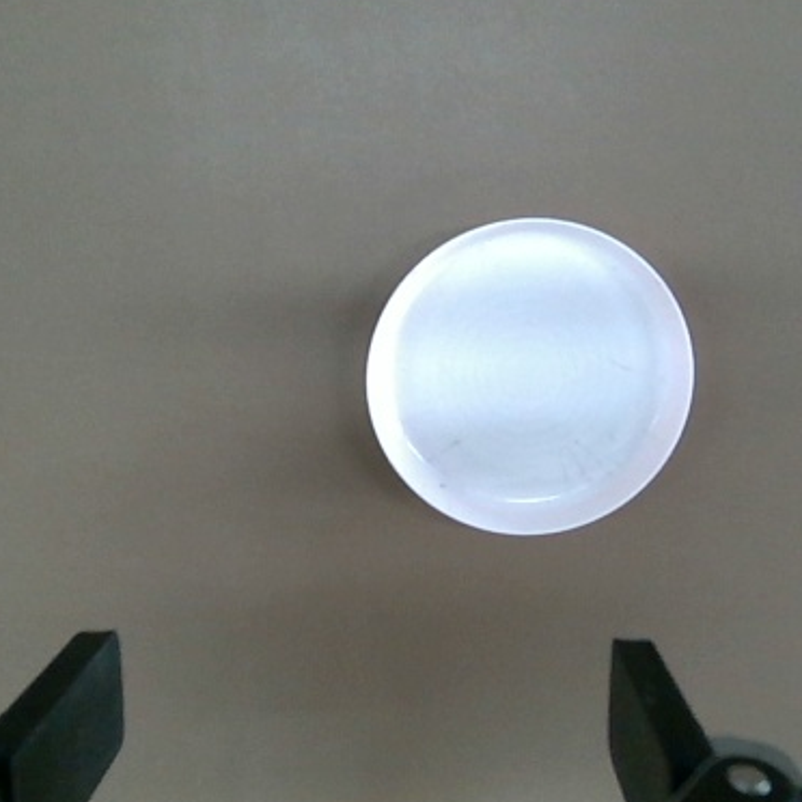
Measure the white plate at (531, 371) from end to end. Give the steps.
True size ≈ 18.4 cm
Edges: (386, 305), (672, 447)
Apparent size = sqrt((672 - 386)^2 + (447 - 305)^2) = 319 px
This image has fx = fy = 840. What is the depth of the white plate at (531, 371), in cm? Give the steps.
Depth = focal length * true size / apparent size = 840 * 18.4 / 319 = 48.5 cm
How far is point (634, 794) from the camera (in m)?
0.13
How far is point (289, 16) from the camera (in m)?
0.45
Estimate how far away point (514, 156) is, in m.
0.46
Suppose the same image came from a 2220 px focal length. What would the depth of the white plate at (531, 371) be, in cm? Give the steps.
Depth = focal length * true size / apparent size = 2220 * 18.4 / 319 = 128.1 cm
